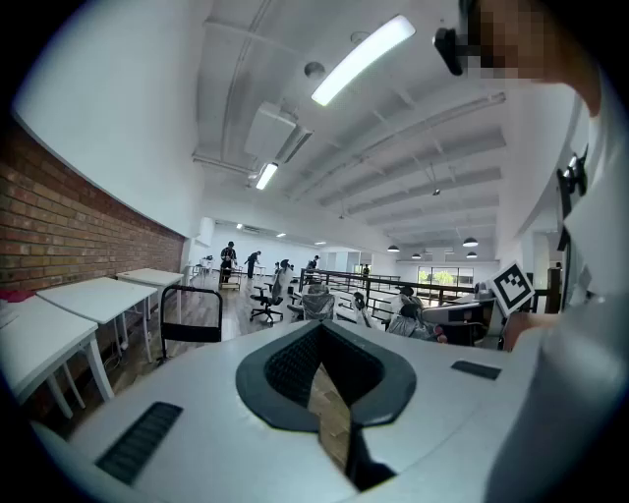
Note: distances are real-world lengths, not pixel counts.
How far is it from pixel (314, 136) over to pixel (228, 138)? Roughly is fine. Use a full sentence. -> Taking depth into account, pixel (314, 136) and pixel (228, 138) are 1.6 meters apart.
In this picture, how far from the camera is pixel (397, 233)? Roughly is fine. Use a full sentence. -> The camera is separated from pixel (397, 233) by 5.7 meters.
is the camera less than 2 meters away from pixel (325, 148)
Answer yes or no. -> No
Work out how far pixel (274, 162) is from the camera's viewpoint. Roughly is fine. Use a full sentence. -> Measured from the camera, pixel (274, 162) is 2.4 meters away.
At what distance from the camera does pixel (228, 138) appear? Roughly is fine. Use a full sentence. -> From where the picture was taken, pixel (228, 138) is about 2.2 meters away.
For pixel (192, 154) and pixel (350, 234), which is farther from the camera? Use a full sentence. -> Of the two, pixel (192, 154) and pixel (350, 234), the farther is pixel (350, 234).
